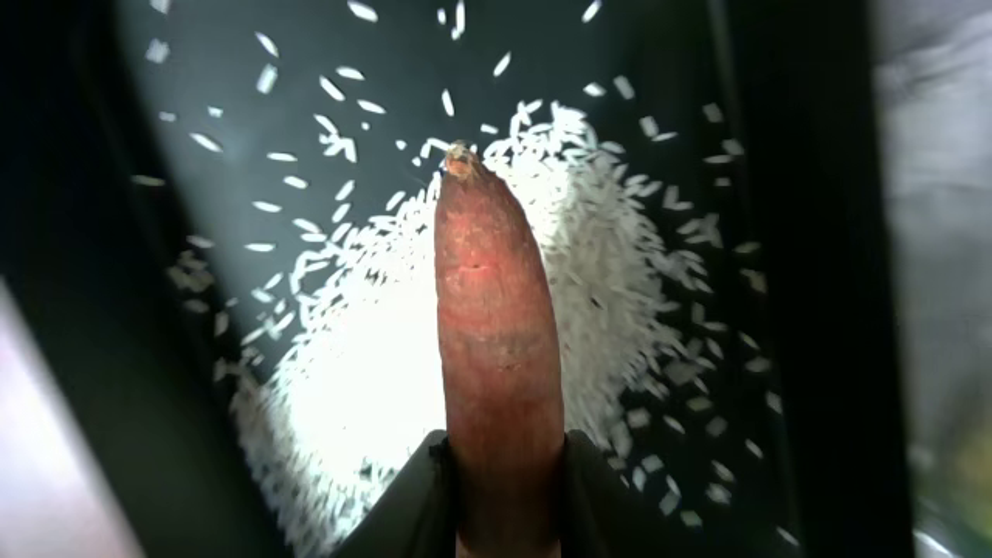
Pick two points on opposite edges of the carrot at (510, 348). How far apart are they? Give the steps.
True span ~ 1.9 cm
Edges: (440, 355), (557, 344)
Span in pixels = sqrt((557 - 440)**2 + (355 - 344)**2) = 118 px
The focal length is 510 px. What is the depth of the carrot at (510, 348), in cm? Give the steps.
Distance from the camera = focal length * true span / span in pixels = 510 * 1.9 / 118 = 8.2 cm
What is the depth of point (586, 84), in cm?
13.9
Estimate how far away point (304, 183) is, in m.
0.14
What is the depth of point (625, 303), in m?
0.15
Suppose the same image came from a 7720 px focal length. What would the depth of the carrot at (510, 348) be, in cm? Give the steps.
Distance from the camera = focal length * true span / span in pixels = 7720 * 1.9 / 118 = 124.3 cm
